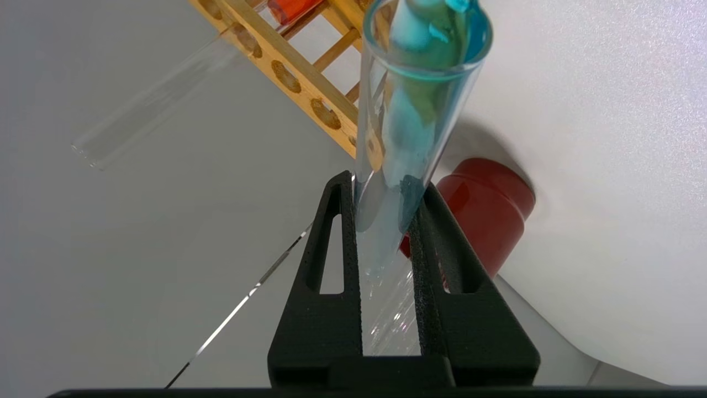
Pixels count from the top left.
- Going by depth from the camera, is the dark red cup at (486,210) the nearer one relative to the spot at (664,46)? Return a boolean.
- false
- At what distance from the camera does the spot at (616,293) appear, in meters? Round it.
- 0.31 meters
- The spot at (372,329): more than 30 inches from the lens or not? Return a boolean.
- false
